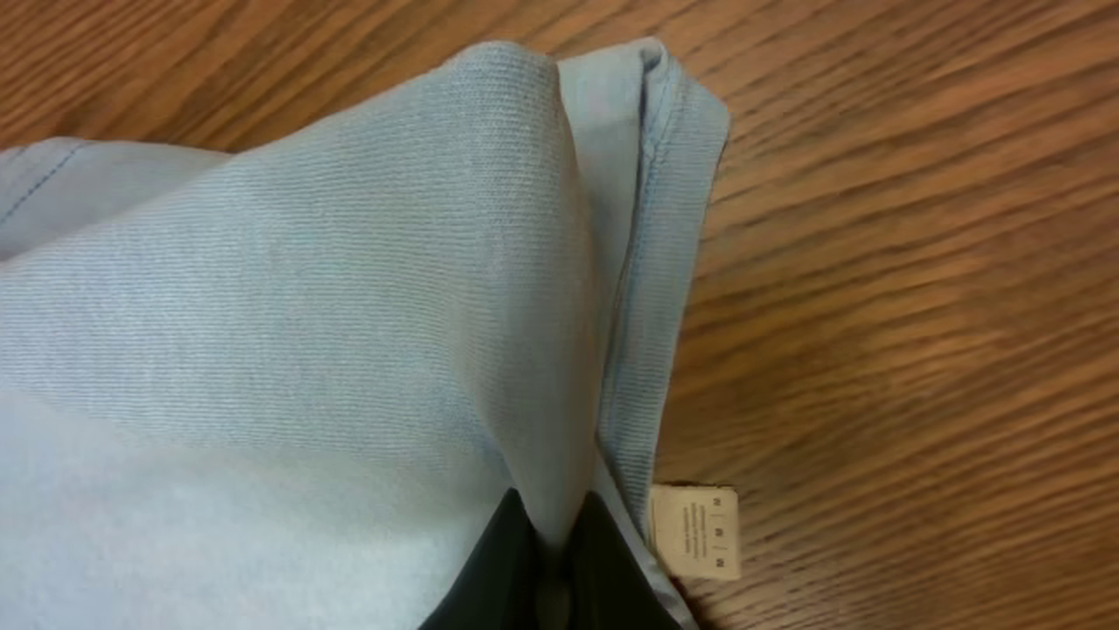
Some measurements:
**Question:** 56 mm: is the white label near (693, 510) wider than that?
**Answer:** no

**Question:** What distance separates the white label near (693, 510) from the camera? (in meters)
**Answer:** roughly 0.160 m

